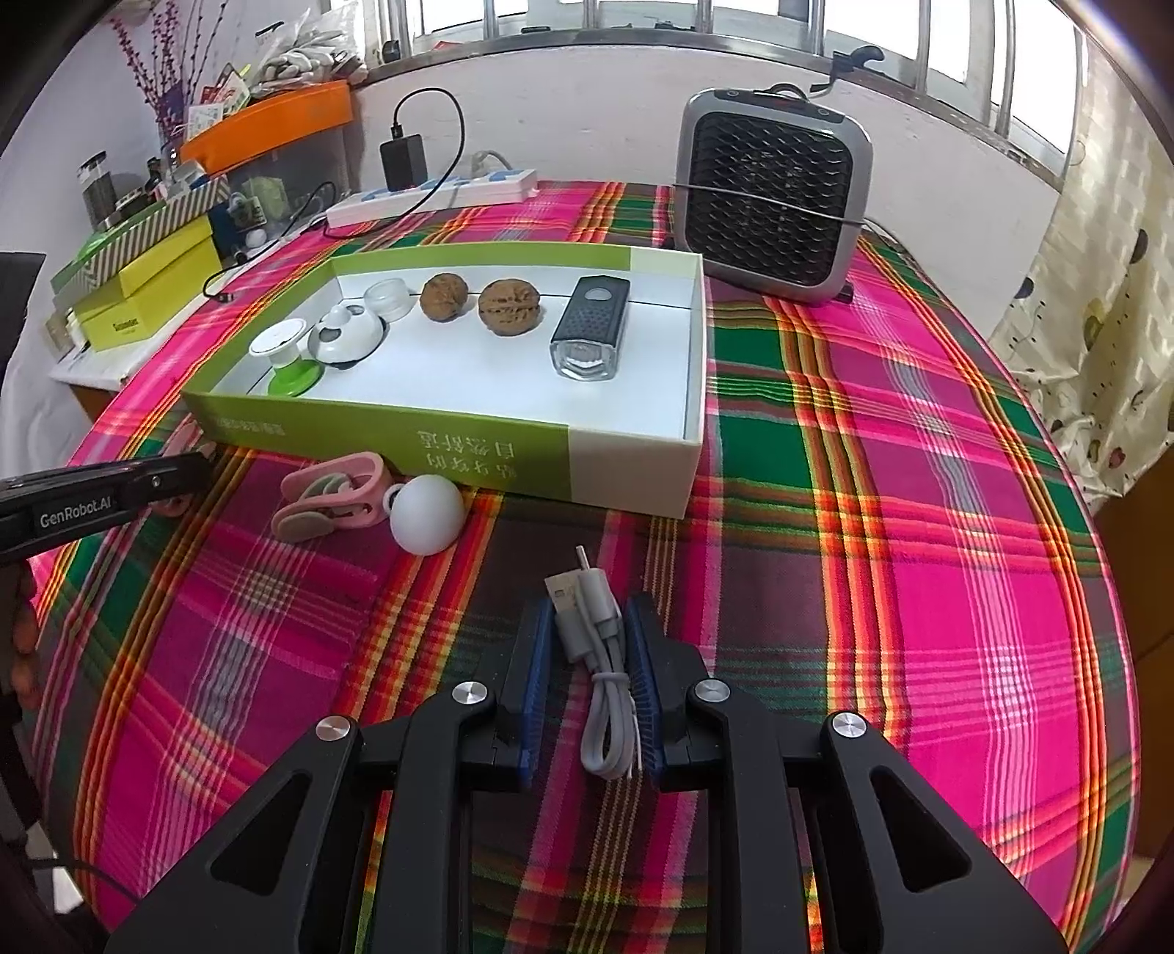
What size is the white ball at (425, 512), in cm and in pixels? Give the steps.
Real size ~ 2.4 cm
Edge pixels: (415, 477), (438, 552)
Apparent size = sqrt((438 - 415)**2 + (552 - 477)**2) = 78 px
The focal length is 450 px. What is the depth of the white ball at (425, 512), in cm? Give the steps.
Depth = focal length * real size / apparent size = 450 * 2.4 / 78 = 13.8 cm
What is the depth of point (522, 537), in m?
0.146
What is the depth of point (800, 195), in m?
0.191
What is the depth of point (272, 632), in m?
0.121
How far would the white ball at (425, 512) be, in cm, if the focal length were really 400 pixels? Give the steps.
Depth = focal length * real size / apparent size = 400 * 2.4 / 78 = 12.3 cm
